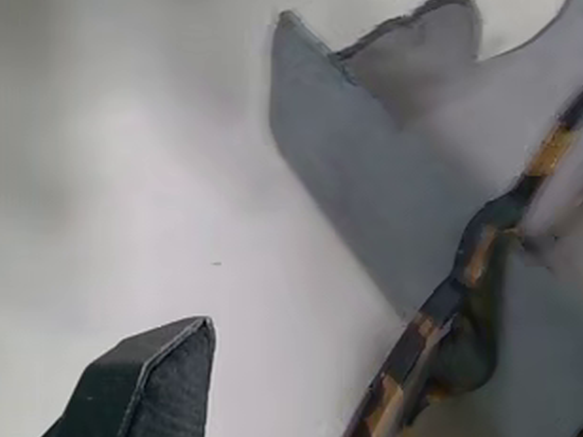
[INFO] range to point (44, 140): 0.19 m.
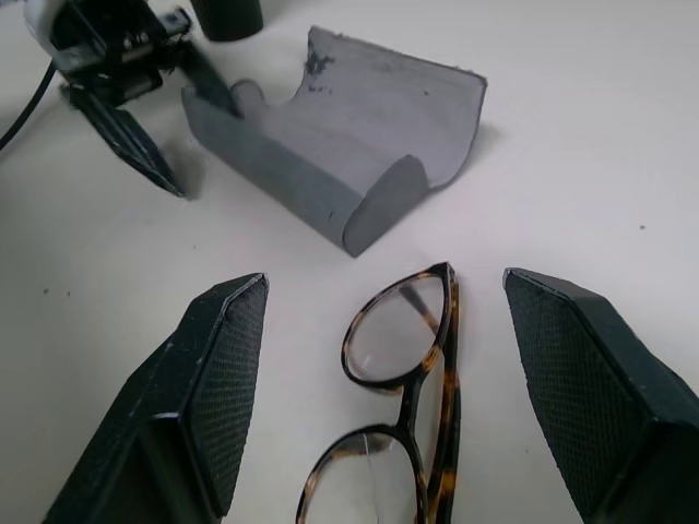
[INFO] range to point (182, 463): 0.06 m.
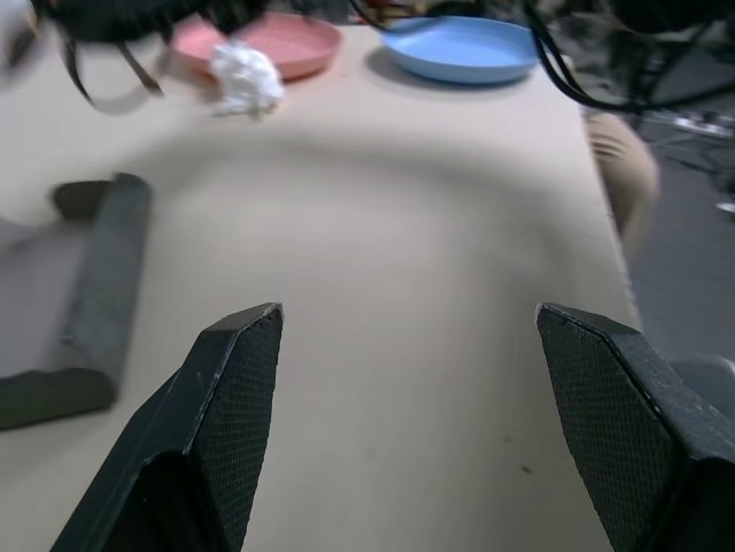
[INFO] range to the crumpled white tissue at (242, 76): 0.40 m.
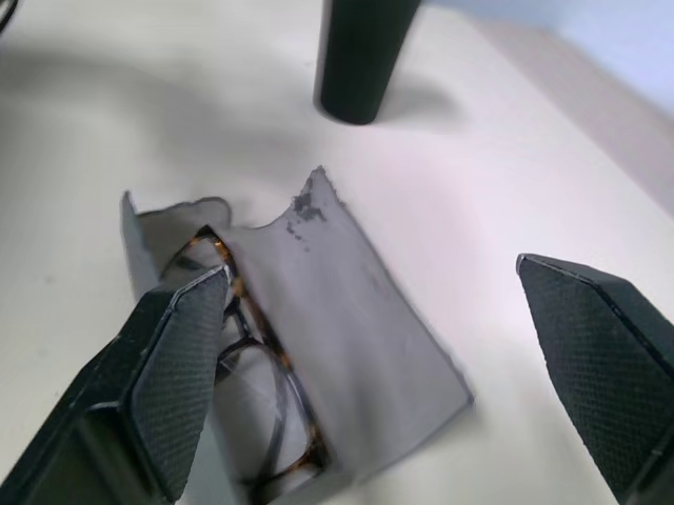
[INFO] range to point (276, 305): 0.21 m.
